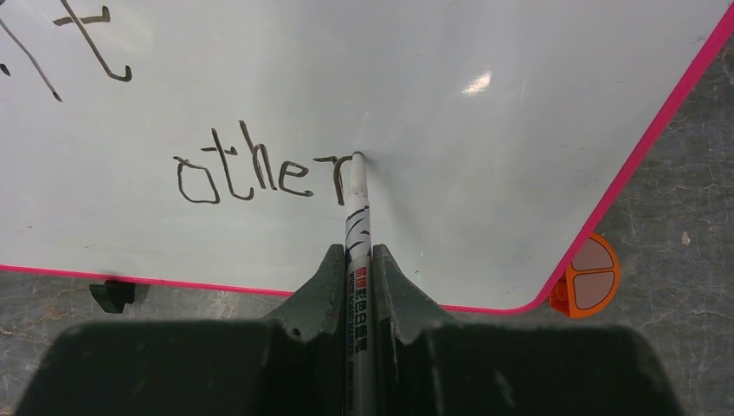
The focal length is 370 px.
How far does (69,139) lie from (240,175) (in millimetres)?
86

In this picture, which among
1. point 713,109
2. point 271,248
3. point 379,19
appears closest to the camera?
point 379,19

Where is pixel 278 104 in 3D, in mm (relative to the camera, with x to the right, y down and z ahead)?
(-38, -45, 161)

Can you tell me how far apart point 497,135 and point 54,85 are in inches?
7.73

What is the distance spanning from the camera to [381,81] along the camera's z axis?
0.149 meters

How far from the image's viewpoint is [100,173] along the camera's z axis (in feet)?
0.661

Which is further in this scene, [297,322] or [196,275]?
[196,275]

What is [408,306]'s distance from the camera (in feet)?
0.273

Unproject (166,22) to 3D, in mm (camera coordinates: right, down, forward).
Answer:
(-75, -71, 140)

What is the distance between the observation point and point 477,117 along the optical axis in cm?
15.7

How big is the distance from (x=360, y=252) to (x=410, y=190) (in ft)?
0.240

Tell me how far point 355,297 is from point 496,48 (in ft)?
0.341

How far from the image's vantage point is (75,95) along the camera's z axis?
0.167 meters

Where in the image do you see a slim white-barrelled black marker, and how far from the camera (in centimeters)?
[357,204], 14.5 centimeters

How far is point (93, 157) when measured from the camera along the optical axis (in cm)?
19.3

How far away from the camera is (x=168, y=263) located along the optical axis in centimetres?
26.0

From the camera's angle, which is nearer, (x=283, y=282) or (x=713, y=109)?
(x=283, y=282)

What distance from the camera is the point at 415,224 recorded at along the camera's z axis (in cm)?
20.8
